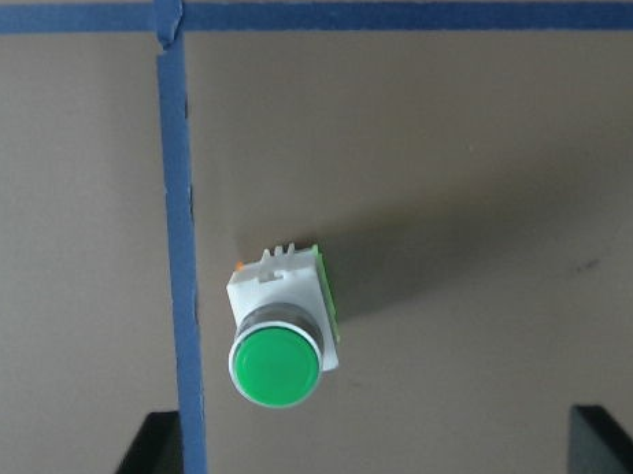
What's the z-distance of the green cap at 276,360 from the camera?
0.178 meters

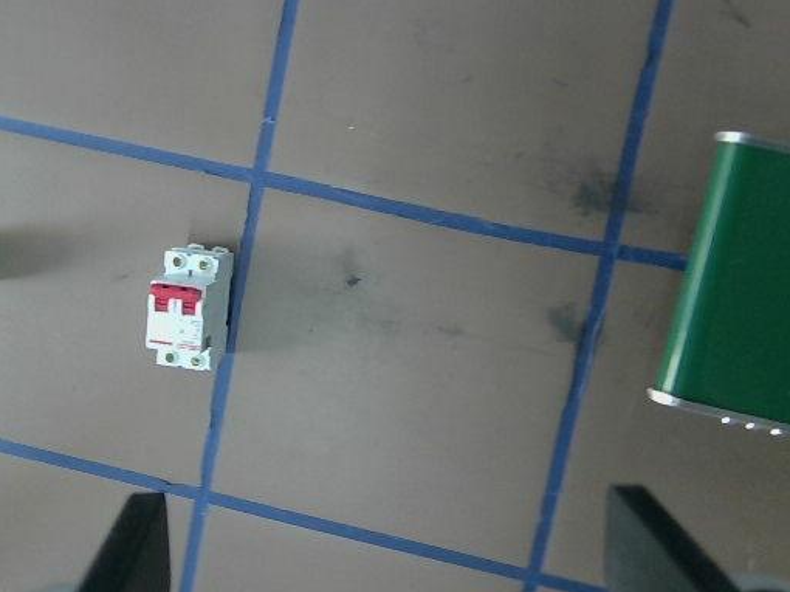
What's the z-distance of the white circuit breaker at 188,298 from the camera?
0.448 meters

